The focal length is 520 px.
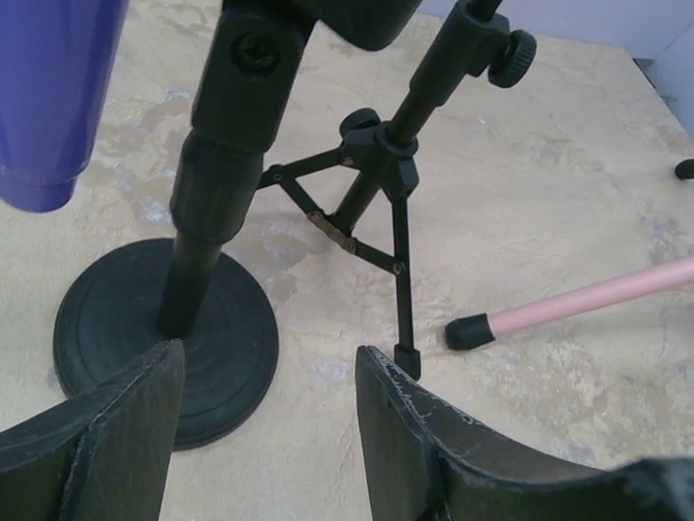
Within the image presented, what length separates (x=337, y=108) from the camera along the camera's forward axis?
1.307ft

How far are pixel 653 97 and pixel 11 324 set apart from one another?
26.30 inches

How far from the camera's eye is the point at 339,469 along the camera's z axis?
0.256m

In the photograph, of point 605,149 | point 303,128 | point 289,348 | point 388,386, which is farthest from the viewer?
point 605,149

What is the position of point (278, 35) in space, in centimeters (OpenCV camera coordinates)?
(-1.5, -4.8, 10.8)

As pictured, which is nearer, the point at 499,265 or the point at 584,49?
the point at 499,265

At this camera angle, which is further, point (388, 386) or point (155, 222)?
point (155, 222)

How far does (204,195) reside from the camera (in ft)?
0.481

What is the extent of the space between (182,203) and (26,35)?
0.200 ft

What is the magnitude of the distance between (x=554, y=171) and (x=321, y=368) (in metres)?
0.297

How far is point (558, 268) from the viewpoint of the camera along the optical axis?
39.9 centimetres

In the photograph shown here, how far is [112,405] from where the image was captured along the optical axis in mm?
90

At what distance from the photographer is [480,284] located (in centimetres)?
36.0

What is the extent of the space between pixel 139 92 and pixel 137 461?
0.294 m

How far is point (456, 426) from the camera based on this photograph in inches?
3.52

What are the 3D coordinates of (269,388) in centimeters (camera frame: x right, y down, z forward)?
(-4.1, 6.6, 26.3)

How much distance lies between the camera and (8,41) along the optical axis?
4.12 inches

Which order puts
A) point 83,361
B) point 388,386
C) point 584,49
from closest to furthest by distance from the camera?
1. point 388,386
2. point 83,361
3. point 584,49

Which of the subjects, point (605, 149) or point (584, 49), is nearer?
point (605, 149)

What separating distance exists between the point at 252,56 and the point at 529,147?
0.403 metres

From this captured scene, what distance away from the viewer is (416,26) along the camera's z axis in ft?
1.657

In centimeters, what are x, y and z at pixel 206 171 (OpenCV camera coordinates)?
(-3.9, -2.5, 14.0)

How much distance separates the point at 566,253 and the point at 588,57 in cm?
31.0
